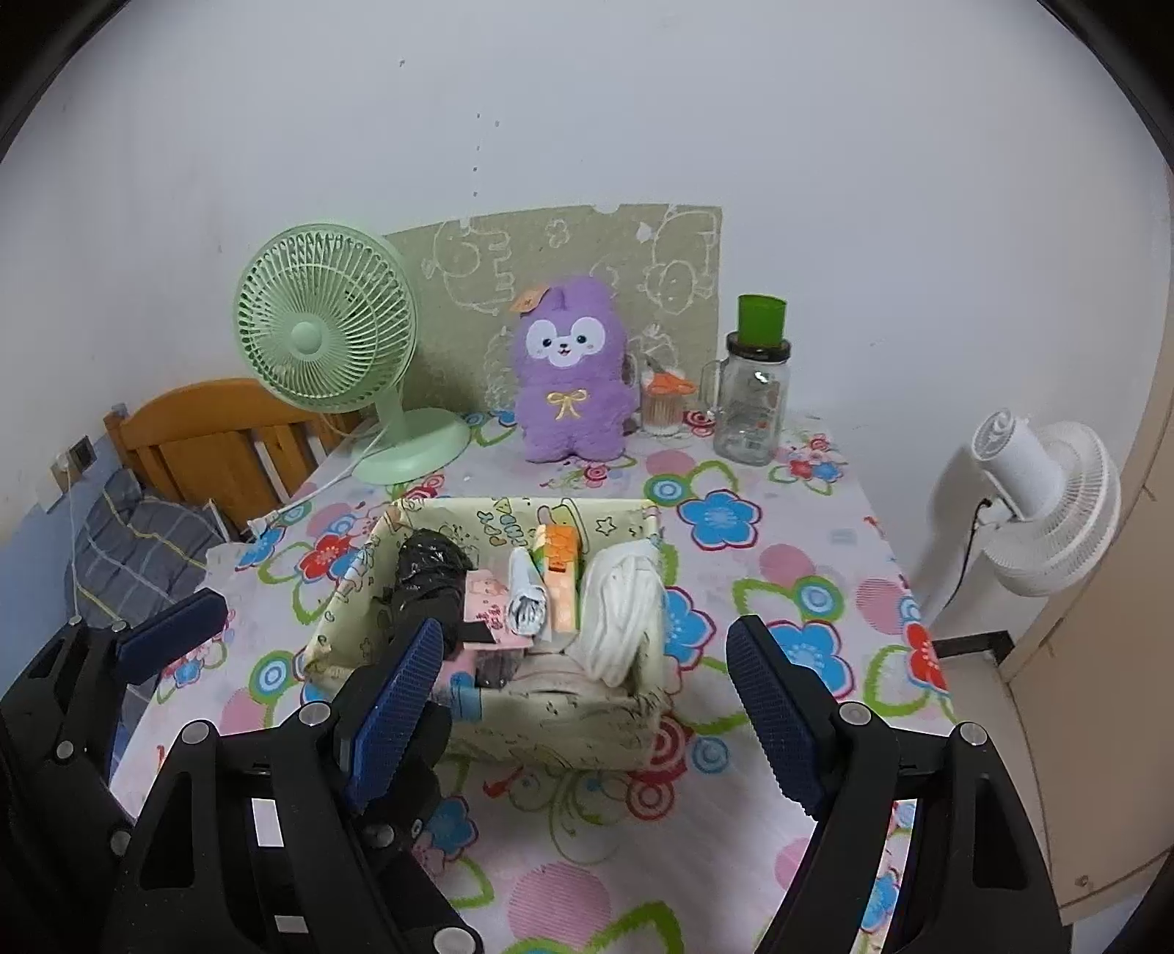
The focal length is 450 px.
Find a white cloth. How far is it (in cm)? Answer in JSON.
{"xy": [621, 594], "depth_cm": 22.4}
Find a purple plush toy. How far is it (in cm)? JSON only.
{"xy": [572, 405], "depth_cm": 49.1}
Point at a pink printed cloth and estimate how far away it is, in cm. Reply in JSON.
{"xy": [674, 856], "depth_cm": 19.8}
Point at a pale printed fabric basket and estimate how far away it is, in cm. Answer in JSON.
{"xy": [564, 730], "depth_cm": 20.1}
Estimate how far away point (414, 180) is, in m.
0.450
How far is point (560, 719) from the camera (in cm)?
19.1
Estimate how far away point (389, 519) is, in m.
0.310
